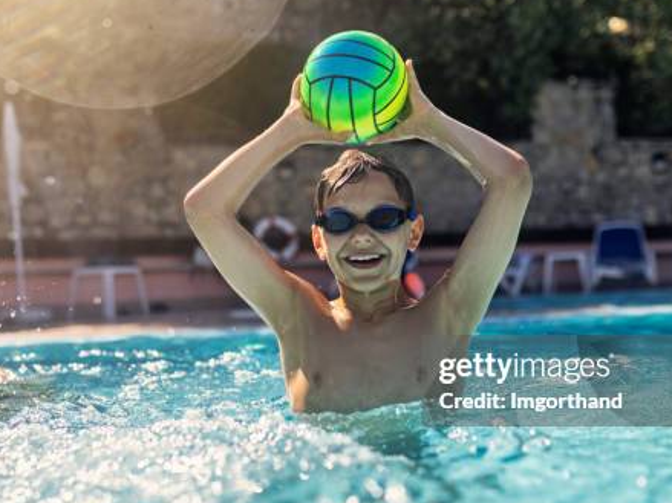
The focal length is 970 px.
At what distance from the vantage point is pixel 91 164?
1422 cm

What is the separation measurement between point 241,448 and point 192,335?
209 inches

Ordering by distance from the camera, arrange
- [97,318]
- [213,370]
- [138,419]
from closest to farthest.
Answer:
[138,419], [213,370], [97,318]

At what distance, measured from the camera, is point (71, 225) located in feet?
46.1

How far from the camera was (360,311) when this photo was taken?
11.4ft

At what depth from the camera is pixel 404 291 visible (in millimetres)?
3691

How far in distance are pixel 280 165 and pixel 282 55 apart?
243 centimetres

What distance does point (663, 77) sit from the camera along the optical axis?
17.5 m

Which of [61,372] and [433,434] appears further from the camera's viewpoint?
[61,372]

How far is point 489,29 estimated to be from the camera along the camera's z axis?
53.4ft

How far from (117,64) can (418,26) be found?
197 inches

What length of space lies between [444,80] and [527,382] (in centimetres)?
1336

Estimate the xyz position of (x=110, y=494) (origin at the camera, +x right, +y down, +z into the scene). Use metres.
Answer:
(-0.63, 0.68, 2.70)

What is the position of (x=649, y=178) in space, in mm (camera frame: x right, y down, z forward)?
(5478, -1282, 16958)

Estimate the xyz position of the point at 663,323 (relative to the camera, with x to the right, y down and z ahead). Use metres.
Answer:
(2.88, 0.63, 8.53)

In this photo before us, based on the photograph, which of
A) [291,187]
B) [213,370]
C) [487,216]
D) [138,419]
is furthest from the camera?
[291,187]

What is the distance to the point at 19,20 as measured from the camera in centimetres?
1501

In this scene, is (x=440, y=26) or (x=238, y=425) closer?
(x=238, y=425)

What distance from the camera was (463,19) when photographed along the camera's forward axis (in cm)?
1633

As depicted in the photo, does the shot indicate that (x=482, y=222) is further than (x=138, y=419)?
No

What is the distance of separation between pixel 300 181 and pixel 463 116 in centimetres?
350

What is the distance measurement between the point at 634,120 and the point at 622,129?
0.27 meters

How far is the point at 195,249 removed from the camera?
43.0ft
